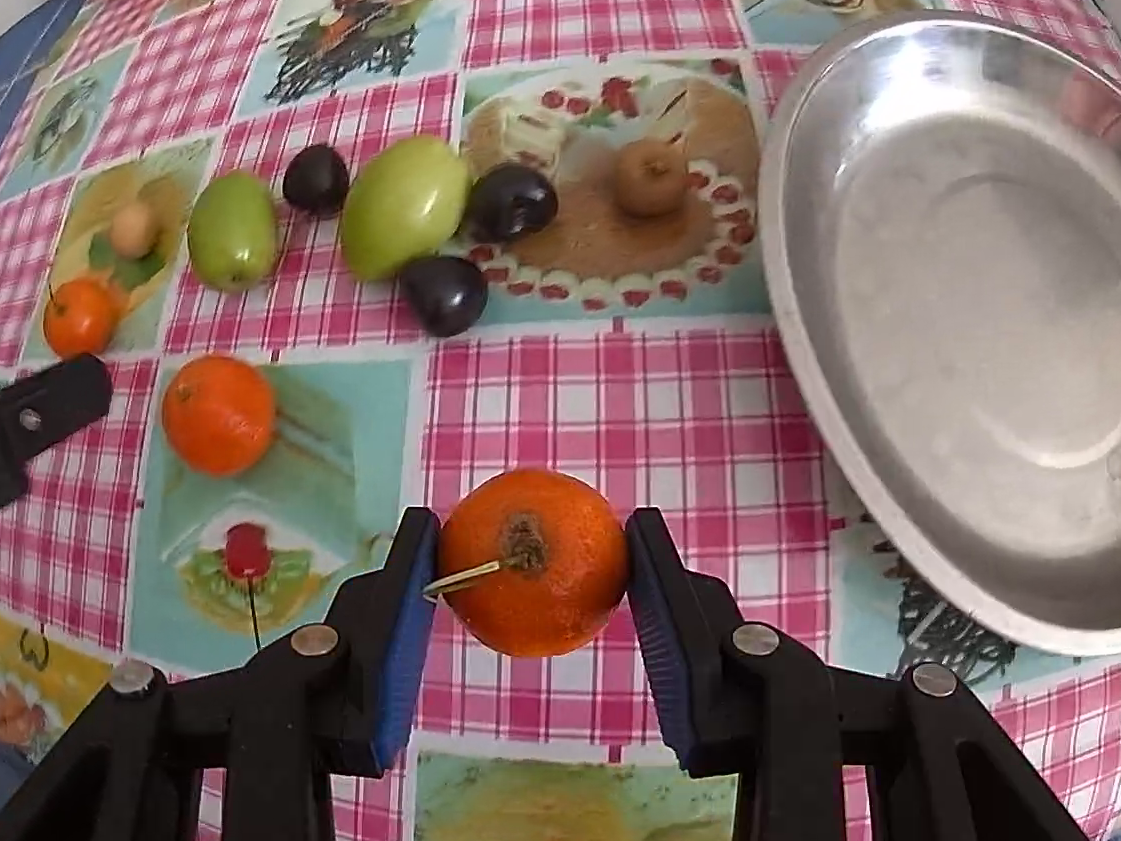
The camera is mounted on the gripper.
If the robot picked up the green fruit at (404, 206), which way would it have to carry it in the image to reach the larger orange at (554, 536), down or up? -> down
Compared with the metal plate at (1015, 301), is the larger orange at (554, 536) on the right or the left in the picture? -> left
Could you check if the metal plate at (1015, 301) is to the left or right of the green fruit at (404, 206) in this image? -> right
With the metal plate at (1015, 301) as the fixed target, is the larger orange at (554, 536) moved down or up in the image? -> up
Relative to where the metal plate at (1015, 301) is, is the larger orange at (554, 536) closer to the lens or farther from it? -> closer
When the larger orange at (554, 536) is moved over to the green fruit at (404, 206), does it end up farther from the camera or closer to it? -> farther
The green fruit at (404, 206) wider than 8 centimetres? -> no
